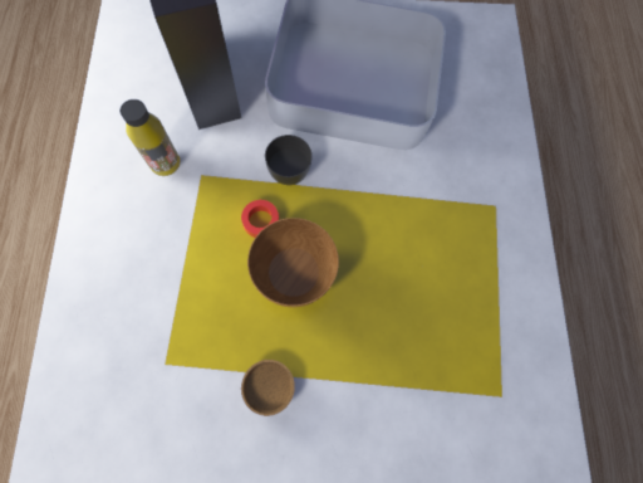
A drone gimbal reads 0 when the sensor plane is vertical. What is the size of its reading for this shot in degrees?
72°
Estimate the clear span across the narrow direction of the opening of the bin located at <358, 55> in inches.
7.7 in
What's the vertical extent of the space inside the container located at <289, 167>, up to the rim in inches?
1.3 in
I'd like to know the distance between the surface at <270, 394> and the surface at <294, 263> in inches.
6.6 in
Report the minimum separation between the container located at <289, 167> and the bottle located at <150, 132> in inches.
4.9 in
